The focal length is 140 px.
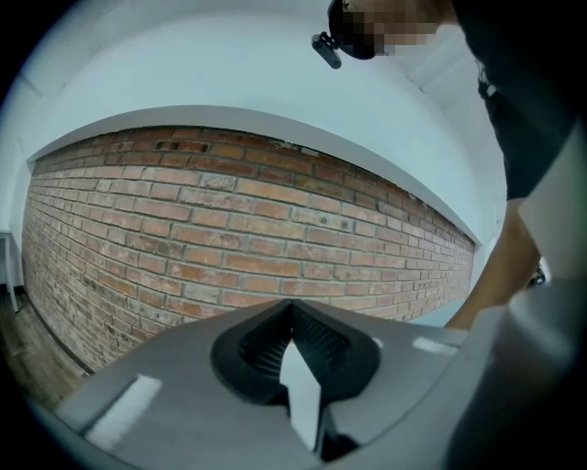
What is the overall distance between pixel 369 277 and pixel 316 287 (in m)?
0.225

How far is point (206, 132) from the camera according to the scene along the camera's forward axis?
13.93 inches

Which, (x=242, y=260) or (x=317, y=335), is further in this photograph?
(x=242, y=260)

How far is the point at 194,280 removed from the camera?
1.129 ft

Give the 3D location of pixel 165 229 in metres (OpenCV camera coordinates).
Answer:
(-0.370, -0.017, 0.325)

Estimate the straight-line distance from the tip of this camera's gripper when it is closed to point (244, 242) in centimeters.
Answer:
30.8

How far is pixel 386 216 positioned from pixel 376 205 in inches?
2.84

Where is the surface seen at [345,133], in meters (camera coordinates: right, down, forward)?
(0.152, -0.284, 0.315)

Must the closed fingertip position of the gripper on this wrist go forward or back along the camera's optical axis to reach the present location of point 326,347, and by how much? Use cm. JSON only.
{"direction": "back", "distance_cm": 4.6}

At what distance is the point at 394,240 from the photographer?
51.8 cm

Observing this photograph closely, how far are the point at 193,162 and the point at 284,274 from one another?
454 mm

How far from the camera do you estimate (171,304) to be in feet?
1.046

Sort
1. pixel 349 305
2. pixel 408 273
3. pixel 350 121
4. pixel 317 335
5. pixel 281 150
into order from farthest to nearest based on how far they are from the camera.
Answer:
pixel 408 273 > pixel 349 305 > pixel 281 150 > pixel 350 121 > pixel 317 335

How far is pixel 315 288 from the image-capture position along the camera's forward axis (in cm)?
42.9

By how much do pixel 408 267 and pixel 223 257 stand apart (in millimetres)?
793

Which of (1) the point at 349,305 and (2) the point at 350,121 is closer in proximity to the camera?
(2) the point at 350,121

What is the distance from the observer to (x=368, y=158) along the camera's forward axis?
14.67 inches

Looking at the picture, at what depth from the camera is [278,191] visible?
1.342ft

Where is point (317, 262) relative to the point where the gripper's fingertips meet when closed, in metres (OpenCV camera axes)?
(0.080, 0.035, 0.323)

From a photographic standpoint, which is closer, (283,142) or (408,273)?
(283,142)

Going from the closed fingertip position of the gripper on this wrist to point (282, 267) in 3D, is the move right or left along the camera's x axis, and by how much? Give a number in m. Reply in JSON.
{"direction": "left", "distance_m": 0.033}

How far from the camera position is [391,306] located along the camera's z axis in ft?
1.663

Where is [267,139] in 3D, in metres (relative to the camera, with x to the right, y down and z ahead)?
(-0.077, -0.320, 0.402)

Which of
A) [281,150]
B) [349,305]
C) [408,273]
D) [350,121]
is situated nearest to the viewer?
[350,121]

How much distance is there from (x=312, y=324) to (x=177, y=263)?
1.409 ft

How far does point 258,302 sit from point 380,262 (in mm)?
483

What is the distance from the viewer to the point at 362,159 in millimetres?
386
